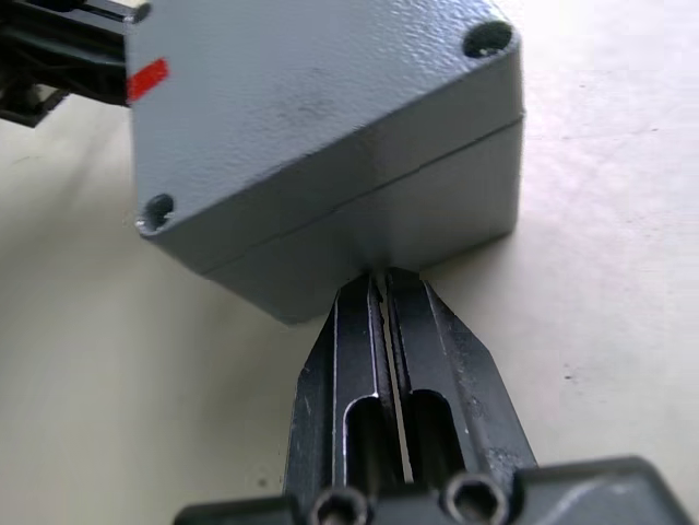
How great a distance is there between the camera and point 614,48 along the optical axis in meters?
0.125

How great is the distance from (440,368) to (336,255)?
0.039 m

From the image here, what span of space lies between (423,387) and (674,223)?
0.081m

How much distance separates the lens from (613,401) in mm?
88

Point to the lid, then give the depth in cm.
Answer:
(316, 108), 7.1 cm

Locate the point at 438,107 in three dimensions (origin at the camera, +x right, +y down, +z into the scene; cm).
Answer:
(1.4, -2.3, 6.6)

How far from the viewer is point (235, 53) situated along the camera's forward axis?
86mm

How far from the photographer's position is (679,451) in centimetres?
8.2

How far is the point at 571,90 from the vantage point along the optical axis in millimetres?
124

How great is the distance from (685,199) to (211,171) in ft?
0.355

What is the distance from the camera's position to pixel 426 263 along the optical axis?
111mm

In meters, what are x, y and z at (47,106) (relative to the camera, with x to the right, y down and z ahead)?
(-0.110, -0.055, 0.154)

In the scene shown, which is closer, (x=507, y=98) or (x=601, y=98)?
(x=507, y=98)

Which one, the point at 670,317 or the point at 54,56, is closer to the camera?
the point at 670,317

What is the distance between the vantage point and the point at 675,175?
10.5cm

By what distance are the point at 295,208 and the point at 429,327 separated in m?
0.031

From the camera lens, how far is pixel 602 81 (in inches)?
4.81

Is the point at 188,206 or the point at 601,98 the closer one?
the point at 188,206
